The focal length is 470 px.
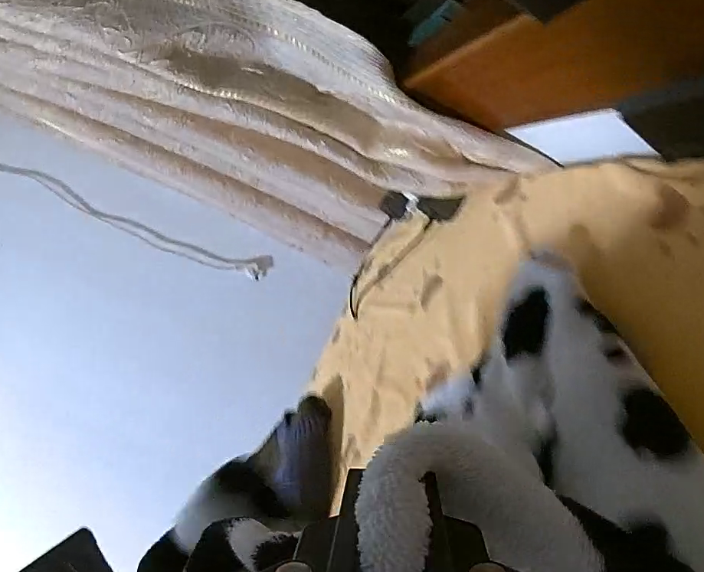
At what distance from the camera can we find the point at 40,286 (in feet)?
3.735

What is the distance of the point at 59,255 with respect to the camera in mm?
1150

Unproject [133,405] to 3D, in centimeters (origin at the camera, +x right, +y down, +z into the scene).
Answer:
(-66.6, 33.9, 128.2)

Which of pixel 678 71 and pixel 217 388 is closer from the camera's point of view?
pixel 678 71

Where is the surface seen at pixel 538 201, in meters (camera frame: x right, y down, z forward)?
(0.174, -0.085, 0.418)

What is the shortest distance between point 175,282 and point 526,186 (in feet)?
3.547

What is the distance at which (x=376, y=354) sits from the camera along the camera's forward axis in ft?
1.889

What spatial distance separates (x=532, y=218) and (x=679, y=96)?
0.196 m

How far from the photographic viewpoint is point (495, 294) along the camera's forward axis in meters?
0.410

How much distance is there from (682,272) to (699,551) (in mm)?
178

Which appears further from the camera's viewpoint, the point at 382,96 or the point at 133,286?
the point at 133,286

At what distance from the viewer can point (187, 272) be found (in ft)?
4.233

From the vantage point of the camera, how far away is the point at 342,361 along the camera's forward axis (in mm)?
666

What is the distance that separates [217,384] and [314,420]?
853 millimetres

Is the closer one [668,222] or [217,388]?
[668,222]

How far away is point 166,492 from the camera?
4.402ft

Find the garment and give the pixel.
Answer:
(630, 433)

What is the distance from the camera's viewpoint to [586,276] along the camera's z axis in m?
0.324
